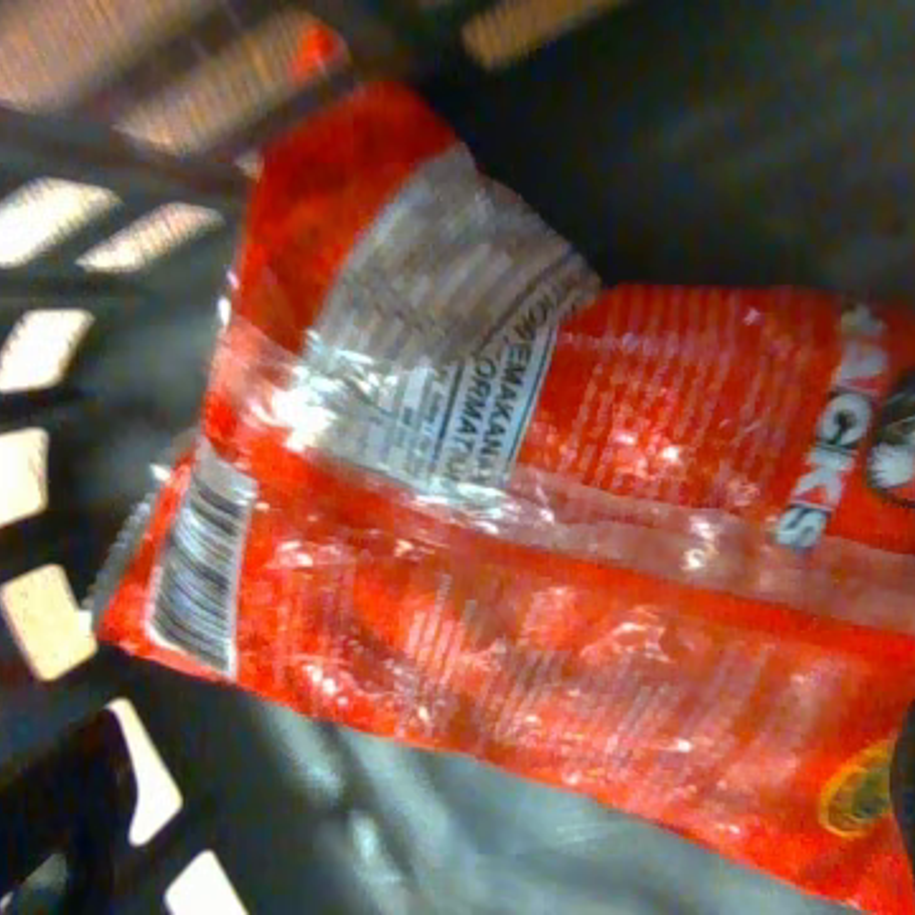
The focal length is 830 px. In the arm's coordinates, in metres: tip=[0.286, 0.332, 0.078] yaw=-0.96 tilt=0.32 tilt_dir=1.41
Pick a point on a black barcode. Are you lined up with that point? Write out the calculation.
Black barcode: at (196, 575)
Where the gripper would land: (547, 661)
Offset right in the image ≈ -0.054 m
Offset up in the image ≈ 0.008 m
Image right, in the arm's axes = (cos(yaw), sin(yaw)) = (cos(-0.96), sin(-0.96)) = (0.574, -0.819)
Image up, in the arm's axes = (-sin(yaw), cos(yaw)) = (0.819, 0.574)
Move = offset right × image right + offset up × image up = -0.054 × (0.574, -0.819) + 0.008 × (0.819, 0.574) = (-0.024, 0.049) m
Target = tip + move = (0.286, 0.332) + (-0.024, 0.049) = (0.262, 0.381) m
Distance to move = √((-0.024)² + 0.049²) = 0.055 m
Lined up (within 0.02 m)? 0.055 ≥ 0.02, so no
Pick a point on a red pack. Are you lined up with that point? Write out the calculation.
Red pack: at (598, 535)
Where the gripper would land: (547, 661)
Offset right in the image ≈ 0.007 m
Offset up in the image ≈ 0.021 m
Image right, in the arm's axes = (cos(yaw), sin(yaw)) = (cos(-0.96), sin(-0.96)) = (0.574, -0.819)
Image up, in the arm's axes = (-sin(yaw), cos(yaw)) = (0.819, 0.574)
Move = offset right × image right + offset up × image up = 0.007 × (0.574, -0.819) + 0.021 × (0.819, 0.574) = (0.021, 0.006) m
Target = tip + move = (0.286, 0.332) + (0.021, 0.006) = (0.307, 0.338) m
Distance to move = √(0.021² + 0.006²) = 0.022 m
Lined up (within 0.02 m)? 0.022 ≥ 0.02, so no
